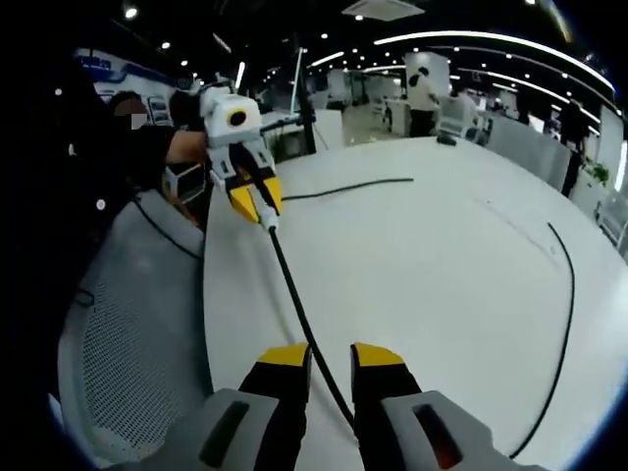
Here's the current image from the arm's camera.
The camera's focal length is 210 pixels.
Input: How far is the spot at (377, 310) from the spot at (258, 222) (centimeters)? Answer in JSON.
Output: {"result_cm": 17.1}
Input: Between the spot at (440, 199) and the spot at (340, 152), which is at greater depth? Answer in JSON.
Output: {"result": "spot at (340, 152)"}
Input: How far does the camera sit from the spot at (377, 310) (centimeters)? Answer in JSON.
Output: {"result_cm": 22.8}
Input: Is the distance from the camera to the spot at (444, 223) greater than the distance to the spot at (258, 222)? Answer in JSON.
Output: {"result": true}
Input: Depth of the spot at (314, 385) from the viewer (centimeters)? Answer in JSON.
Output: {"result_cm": 17.1}
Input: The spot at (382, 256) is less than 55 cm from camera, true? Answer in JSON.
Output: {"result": true}
